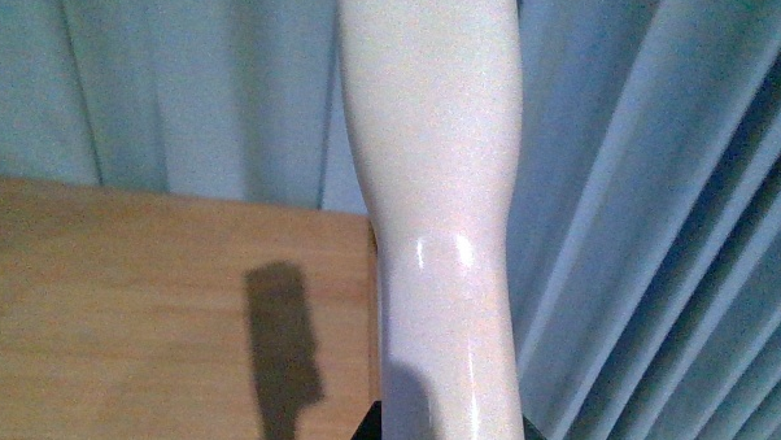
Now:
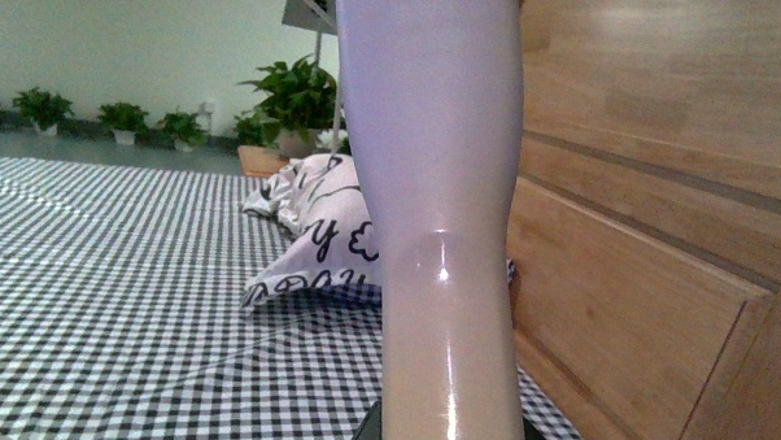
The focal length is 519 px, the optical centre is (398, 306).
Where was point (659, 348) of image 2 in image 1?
out of view
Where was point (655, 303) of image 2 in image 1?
out of view
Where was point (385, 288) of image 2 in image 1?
moved
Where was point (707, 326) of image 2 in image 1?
out of view
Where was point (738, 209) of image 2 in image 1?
out of view
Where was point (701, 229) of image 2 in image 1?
out of view
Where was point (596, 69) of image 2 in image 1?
out of view
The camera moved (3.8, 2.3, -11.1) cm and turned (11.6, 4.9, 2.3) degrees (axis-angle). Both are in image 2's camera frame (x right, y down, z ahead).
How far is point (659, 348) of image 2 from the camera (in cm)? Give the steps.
Same point in image 1: out of view, so can't triangulate
Depth ≈ 54.8 cm
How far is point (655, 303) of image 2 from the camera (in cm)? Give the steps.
Same point in image 1: out of view, so can't triangulate
Depth ≈ 56.0 cm
